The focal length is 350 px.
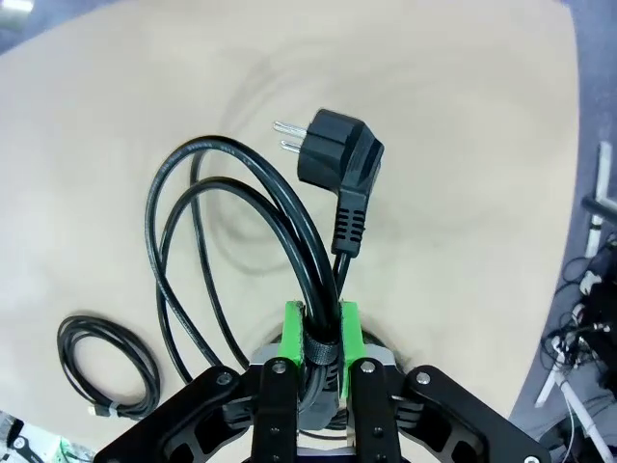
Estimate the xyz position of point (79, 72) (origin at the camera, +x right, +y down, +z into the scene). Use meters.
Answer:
(-0.209, -0.150, 0.241)

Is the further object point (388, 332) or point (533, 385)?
point (533, 385)

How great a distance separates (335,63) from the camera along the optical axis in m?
0.235

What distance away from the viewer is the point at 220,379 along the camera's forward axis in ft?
0.323

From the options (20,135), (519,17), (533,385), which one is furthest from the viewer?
(533,385)

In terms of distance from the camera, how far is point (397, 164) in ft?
0.851

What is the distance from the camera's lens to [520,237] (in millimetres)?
273

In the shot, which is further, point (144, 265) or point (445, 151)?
point (144, 265)

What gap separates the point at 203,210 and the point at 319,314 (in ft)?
0.595

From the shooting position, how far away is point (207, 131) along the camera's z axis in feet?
0.847

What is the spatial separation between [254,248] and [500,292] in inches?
9.00

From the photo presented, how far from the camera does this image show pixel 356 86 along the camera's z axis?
0.788 ft

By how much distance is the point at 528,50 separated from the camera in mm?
216

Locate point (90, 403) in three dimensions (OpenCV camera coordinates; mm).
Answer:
(-318, 237, 394)

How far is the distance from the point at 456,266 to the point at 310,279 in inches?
7.81

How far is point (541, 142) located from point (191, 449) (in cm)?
31.2

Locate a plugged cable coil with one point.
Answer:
[337, 159]

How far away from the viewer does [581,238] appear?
109.8cm
